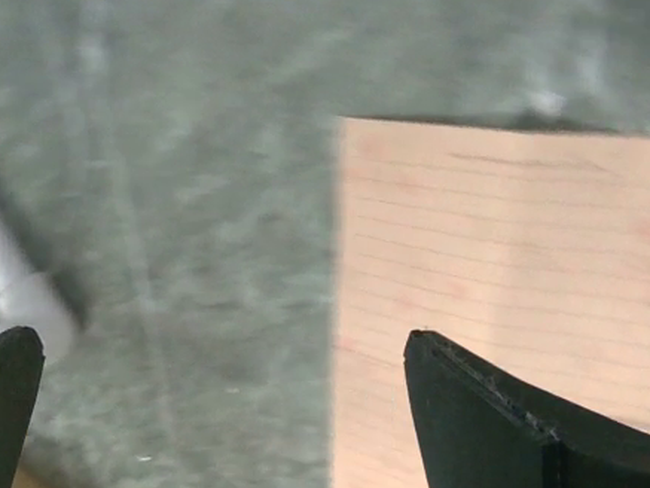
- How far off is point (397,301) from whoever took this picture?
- ~27.4cm
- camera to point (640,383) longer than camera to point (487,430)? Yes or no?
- yes
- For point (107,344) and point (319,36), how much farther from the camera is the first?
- ~11.1cm
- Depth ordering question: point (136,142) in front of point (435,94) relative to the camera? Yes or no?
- no
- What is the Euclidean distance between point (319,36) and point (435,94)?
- ~5.1cm
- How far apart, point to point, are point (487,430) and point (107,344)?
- ~30.6cm
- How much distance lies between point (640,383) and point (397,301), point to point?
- ~9.1cm
